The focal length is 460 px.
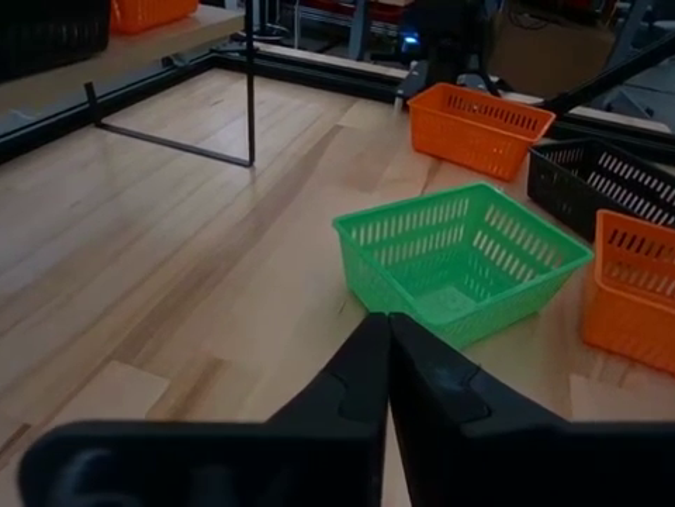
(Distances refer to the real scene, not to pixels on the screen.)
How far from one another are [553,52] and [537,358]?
7.392ft

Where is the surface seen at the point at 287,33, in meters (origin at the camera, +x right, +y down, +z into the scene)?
(-0.371, -1.640, 3.414)

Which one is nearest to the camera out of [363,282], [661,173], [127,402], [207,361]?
[127,402]

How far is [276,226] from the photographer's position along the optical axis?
1.364 ft

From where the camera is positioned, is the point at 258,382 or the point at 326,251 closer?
the point at 258,382

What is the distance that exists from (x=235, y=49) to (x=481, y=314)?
2.218 feet

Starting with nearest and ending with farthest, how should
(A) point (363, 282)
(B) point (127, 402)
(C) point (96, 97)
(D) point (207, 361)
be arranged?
(B) point (127, 402), (D) point (207, 361), (A) point (363, 282), (C) point (96, 97)

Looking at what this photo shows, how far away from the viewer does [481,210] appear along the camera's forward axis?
0.382m

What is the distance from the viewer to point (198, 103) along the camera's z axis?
0.632 meters

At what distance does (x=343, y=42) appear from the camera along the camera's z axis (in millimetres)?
3304

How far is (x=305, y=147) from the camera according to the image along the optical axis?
553 millimetres

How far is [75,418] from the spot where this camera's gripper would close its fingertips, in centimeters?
22.5

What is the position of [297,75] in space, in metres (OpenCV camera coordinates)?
(-0.064, -0.287, 0.739)

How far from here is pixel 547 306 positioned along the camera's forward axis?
36.0cm

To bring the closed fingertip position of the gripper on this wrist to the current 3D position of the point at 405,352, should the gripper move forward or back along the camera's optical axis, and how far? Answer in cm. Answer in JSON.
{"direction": "back", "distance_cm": 2.6}

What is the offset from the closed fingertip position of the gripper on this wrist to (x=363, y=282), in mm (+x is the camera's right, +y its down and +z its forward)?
(5, 0, 210)

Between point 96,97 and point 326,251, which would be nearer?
point 326,251

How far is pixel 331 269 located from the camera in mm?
372

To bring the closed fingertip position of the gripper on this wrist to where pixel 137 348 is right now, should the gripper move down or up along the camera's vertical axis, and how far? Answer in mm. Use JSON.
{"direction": "down", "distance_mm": 40}

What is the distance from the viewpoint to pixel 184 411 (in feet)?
0.859

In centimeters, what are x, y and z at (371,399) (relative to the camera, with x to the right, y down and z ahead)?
(0.5, 2.1, 6.4)

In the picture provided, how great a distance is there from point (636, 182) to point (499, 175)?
141mm

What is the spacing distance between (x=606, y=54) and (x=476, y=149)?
2.026 meters

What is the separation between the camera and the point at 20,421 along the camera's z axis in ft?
0.814

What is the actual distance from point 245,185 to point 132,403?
25.9cm

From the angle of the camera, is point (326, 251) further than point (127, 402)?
Yes

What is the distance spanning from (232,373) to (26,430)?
0.363ft
